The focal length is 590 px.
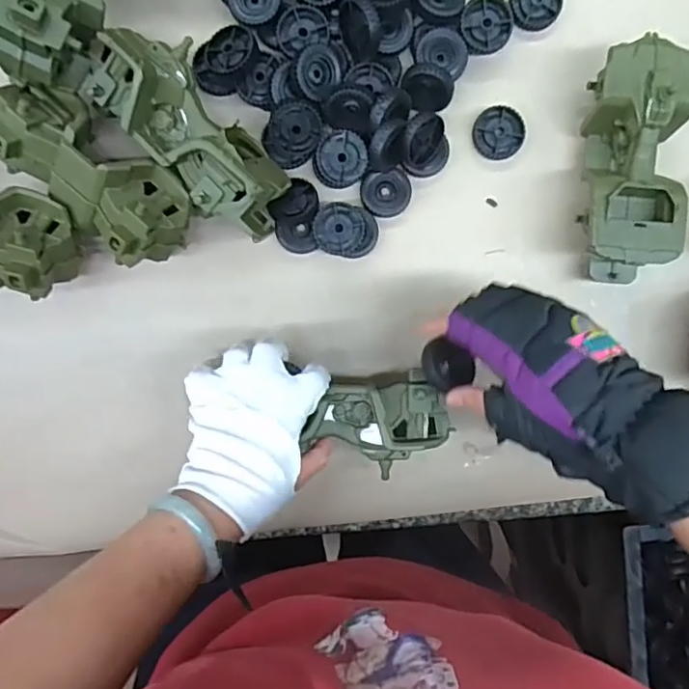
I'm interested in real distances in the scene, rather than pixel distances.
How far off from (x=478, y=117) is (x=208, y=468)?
371 mm

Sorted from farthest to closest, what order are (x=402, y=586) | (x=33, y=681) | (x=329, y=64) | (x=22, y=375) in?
(x=22, y=375)
(x=329, y=64)
(x=402, y=586)
(x=33, y=681)

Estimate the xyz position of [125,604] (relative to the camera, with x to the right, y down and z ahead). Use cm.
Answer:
(-12.5, 14.9, 34.0)

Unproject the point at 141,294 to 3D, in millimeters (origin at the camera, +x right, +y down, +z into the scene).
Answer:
(-186, -45, 541)

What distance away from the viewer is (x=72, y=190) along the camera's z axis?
1.508ft

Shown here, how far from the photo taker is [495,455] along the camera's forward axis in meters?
0.549

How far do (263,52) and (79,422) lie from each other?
0.373 metres

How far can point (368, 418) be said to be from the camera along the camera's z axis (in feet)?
1.613

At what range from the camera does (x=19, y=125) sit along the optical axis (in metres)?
0.445

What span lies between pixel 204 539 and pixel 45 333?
0.903 ft

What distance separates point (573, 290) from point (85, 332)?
0.451 m

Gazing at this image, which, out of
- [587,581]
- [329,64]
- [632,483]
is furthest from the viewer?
[587,581]

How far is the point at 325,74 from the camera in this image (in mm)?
492

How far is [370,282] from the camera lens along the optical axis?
0.535 meters

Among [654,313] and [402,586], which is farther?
[654,313]

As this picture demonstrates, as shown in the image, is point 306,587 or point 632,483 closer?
point 632,483

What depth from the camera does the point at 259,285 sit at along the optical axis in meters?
0.545

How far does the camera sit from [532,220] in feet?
1.735

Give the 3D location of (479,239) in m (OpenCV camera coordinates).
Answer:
(0.122, -0.095, 0.537)

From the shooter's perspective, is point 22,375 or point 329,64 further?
point 22,375

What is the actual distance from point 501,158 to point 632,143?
105 mm

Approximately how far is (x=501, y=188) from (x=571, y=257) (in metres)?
0.088

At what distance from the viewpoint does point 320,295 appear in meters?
0.537
